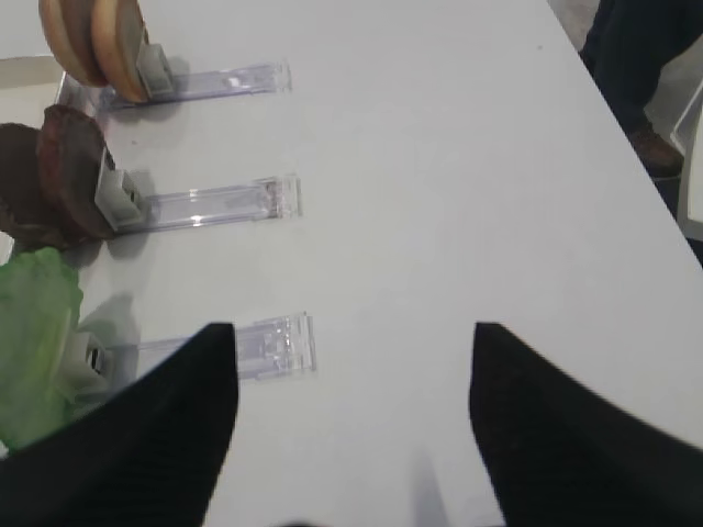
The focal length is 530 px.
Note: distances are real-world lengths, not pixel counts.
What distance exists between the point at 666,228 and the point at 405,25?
31.5 cm

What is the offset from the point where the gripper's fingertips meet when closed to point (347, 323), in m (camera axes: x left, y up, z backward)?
(0.004, -0.026, -0.233)

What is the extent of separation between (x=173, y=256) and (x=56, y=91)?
244 mm

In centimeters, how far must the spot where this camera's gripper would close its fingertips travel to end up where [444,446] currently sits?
21.2

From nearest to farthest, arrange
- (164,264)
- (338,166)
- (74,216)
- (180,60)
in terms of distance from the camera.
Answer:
(74,216) → (164,264) → (338,166) → (180,60)

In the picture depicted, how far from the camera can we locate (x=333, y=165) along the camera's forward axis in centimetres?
44.0

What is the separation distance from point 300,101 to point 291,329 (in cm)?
22.9

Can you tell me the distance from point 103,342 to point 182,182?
142mm

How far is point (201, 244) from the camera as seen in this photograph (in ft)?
1.308

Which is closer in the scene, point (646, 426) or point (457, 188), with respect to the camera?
point (646, 426)

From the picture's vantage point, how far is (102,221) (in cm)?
38.1

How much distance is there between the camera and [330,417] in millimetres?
319

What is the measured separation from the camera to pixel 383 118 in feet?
1.538

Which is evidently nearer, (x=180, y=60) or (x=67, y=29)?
(x=67, y=29)

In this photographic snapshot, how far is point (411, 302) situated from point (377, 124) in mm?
177

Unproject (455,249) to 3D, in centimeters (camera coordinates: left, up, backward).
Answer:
(-7.2, -0.2, -38.6)

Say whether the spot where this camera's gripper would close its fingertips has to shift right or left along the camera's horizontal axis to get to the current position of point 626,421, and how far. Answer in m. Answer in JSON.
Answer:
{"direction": "right", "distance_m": 0.040}

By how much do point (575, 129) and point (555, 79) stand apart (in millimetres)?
64

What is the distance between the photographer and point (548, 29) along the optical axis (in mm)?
530

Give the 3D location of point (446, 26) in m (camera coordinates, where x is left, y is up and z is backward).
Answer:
(-0.092, 0.221, -0.542)

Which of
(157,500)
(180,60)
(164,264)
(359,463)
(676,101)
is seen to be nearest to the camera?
(157,500)

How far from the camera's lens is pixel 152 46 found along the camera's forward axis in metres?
0.474

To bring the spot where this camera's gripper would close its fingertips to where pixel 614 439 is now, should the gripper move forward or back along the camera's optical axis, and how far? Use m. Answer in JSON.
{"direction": "back", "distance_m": 0.050}

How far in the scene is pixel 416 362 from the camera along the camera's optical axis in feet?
1.106

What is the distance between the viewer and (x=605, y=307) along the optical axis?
354 mm

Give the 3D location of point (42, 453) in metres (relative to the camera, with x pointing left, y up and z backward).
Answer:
(0.040, -0.026, -0.068)

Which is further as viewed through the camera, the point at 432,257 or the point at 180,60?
the point at 180,60
